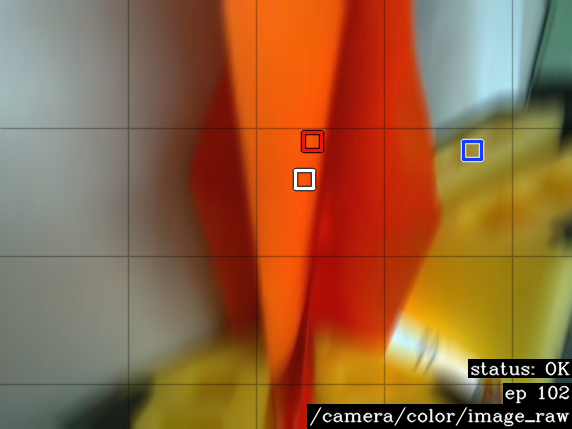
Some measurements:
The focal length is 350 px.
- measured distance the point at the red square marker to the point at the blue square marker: 55 millimeters.
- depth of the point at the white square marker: 66 millimeters.
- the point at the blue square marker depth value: 95 millimeters.
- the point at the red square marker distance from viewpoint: 65 millimeters.
